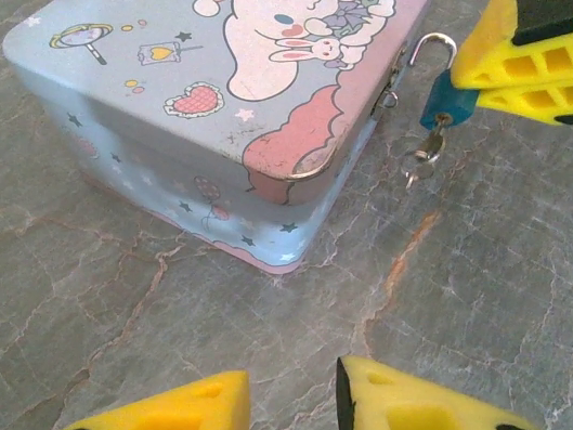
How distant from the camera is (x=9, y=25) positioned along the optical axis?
0.899 feet

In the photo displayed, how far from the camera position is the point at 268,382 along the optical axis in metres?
0.167

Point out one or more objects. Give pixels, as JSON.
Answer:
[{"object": "thin silvery metal key", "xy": [422, 154]}]

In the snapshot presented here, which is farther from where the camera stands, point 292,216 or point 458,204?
point 458,204

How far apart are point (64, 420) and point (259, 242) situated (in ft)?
0.322

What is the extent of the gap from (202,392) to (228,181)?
0.257 feet

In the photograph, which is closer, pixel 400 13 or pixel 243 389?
pixel 243 389

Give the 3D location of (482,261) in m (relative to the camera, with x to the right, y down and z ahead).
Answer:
(0.094, 0.022, 0.202)

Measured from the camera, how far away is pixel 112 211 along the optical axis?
0.205 metres

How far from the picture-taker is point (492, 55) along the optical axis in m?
0.150

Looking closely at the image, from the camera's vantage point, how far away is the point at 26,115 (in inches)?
9.21

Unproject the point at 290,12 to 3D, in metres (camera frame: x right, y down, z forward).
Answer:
(0.002, -0.082, 0.173)

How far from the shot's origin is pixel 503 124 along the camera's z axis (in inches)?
9.98

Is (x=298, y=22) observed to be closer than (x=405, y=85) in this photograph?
Yes

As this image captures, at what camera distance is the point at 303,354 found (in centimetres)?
17.4

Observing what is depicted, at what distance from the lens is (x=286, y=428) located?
0.159 metres

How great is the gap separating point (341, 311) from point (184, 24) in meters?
0.133

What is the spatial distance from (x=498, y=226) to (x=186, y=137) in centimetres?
16.3
